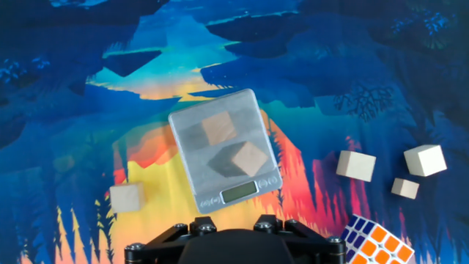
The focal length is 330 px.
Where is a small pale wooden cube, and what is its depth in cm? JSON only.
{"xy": [217, 125], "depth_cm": 35.8}
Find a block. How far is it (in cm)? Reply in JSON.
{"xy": [423, 157], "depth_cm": 39.7}
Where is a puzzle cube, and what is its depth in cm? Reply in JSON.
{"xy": [375, 248], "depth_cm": 36.3}
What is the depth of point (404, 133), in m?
0.426
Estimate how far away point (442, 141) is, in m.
0.431
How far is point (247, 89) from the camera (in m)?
0.404
